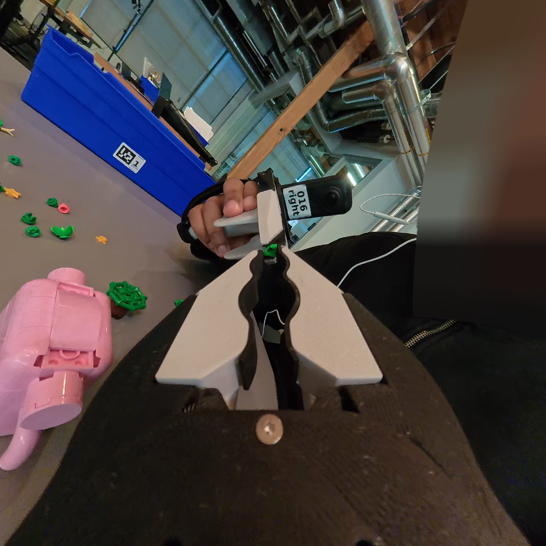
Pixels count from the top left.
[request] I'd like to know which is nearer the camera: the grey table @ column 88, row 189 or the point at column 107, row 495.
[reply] the point at column 107, row 495
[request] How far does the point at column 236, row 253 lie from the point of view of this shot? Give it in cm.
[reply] 20.6 cm
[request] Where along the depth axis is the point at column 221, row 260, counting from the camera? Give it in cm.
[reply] 39.6 cm
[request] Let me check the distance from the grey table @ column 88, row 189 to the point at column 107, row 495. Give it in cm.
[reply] 34.5 cm
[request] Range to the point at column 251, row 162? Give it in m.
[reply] 2.716 m
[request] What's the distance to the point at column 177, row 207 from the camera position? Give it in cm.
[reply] 46.4 cm
